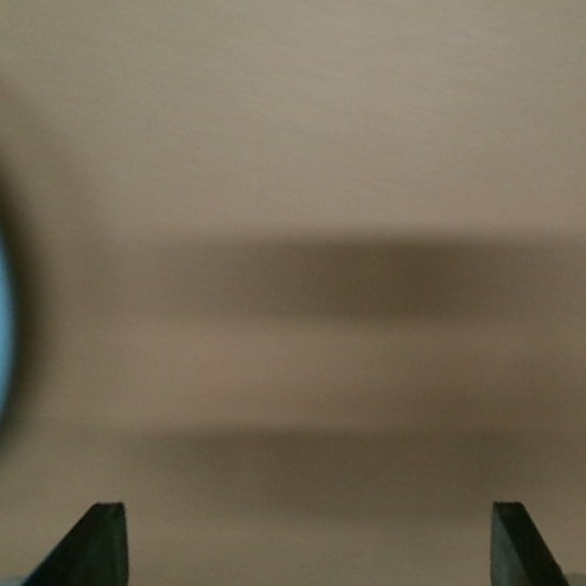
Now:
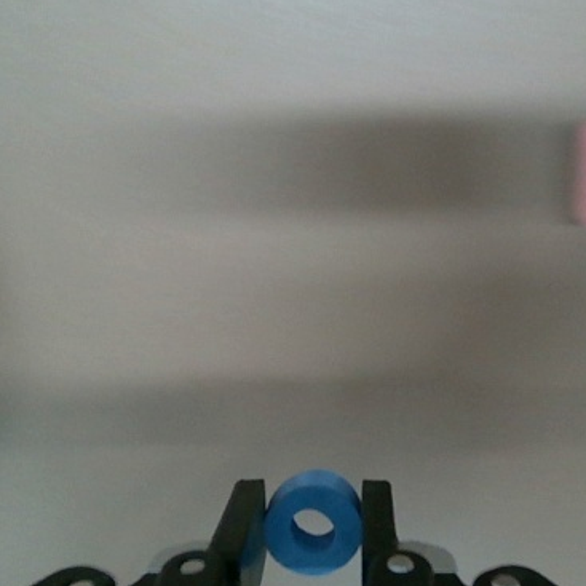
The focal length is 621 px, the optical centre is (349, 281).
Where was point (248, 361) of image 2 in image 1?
[349, 373]
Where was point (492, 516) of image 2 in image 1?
[584, 543]
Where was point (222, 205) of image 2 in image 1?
[340, 214]
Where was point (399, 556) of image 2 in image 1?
on the gripper
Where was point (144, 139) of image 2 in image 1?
[271, 150]
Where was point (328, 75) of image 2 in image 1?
[450, 96]
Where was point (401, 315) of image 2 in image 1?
[505, 327]
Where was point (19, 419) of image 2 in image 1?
[107, 431]
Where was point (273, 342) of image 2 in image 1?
[377, 353]
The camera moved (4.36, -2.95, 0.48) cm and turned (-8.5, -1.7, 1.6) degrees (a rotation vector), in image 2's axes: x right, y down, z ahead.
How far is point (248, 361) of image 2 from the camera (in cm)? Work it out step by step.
In image 1: (349, 373)
Lens distortion: small
With the camera's turn undone = (349, 373) rotated by (8.5, 1.7, -1.6) degrees = (369, 280)
Parallax in x = 369 - 248 = 121 px
Pixels from centre = 369 - 349 = 20 px
Depth = (focal length * move right - pixels from centre * move ahead) / parallax = (621 * 4.36 - 20 * 0.48) / 121 = (2707.56 - 9.6) / 121 = 2697.96 / 121 = 22.3 cm
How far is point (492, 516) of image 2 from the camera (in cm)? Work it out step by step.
In image 1: (584, 543)
Lens distortion: small
With the camera's turn undone = (584, 543) rotated by (8.5, 1.7, -1.6) degrees = (599, 436)
Parallax in x = 599 - 492 = 107 px
Pixels from centre = 599 - 349 = 250 px
Depth = (focal length * move right - pixels from centre * move ahead) / parallax = (621 * 4.36 - 250 * 0.48) / 107 = (2707.56 - 120) / 107 = 2587.56 / 107 = 24.2 cm
